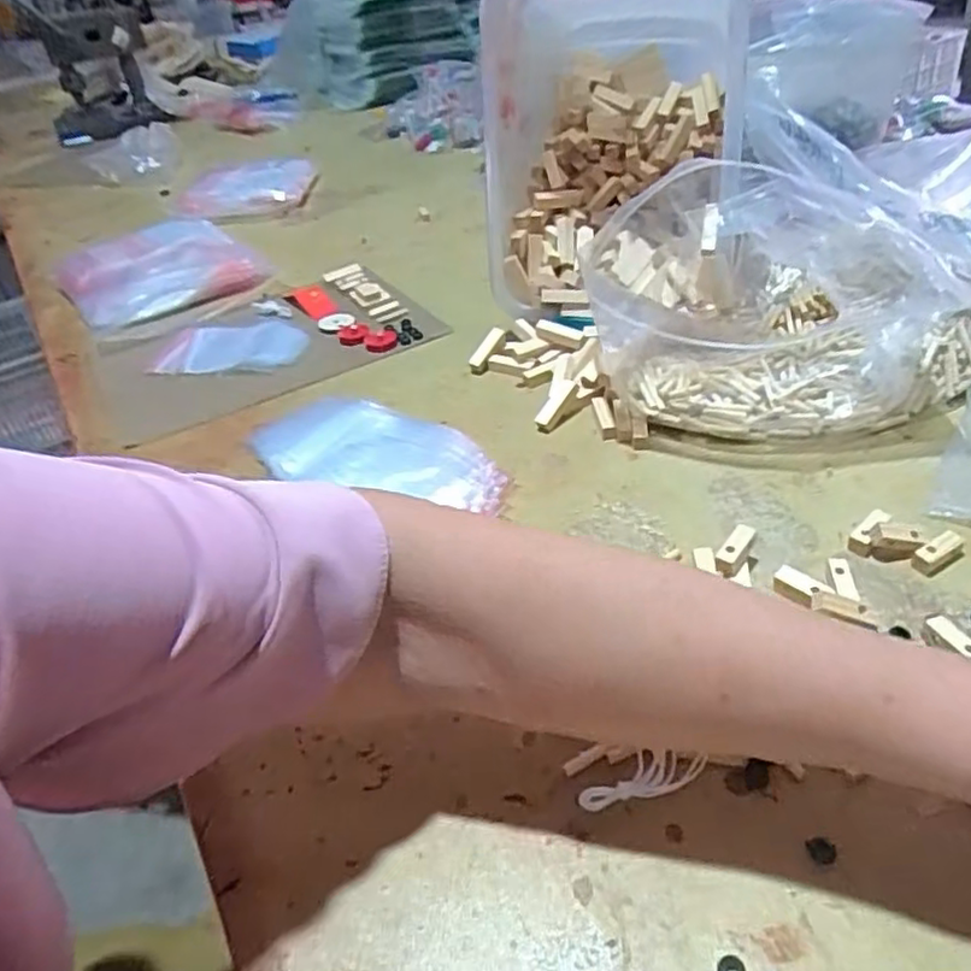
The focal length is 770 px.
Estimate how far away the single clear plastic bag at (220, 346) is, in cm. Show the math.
Endpoints: (159, 353), (309, 344)
Real size ≈ 13.8 cm
Size in pixels = √((309 − 159)² + (353 − 344)²) = 150 px
Distance = focal length × real size ÷ size in pixels = 770 × 13.8 ÷ 150 = 70.8 cm
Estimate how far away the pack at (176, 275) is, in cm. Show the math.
Endpoints: (68, 300), (242, 245)
Real size ≈ 19.8 cm
Size in pixels = √((242 − 68)² + (300 − 245)²) = 182 px
Distance = focal length × real size ÷ size in pixels = 770 × 19.8 ÷ 182 = 83.8 cm
